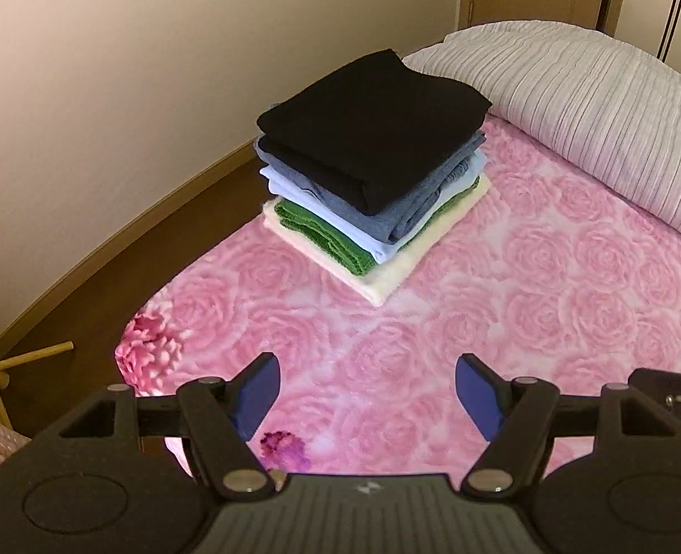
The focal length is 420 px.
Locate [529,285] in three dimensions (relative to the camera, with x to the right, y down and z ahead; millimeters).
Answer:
(283, 15, 585)

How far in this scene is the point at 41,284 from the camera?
1.226 meters

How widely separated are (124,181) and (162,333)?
986 millimetres

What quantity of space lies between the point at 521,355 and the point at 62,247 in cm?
142.0

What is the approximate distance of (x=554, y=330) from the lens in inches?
21.18

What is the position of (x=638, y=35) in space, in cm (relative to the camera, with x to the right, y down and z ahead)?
(145.2, -118.4, 141.1)

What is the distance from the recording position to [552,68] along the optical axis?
75.6cm

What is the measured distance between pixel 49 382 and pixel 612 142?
1.724 metres

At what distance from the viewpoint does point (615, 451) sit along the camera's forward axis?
59 millimetres

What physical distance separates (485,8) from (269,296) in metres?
2.276

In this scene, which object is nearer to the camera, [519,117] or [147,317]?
[147,317]

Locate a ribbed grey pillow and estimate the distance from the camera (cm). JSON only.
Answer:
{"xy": [627, 125], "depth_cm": 65.6}

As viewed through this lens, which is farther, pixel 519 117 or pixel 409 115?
pixel 519 117

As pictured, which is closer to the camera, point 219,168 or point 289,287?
point 289,287

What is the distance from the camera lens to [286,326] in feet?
1.792

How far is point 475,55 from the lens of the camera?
83.1cm

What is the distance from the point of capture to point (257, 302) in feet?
1.866

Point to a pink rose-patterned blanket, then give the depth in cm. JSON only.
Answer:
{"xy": [488, 294], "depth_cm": 57.9}

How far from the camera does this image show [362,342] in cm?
53.2
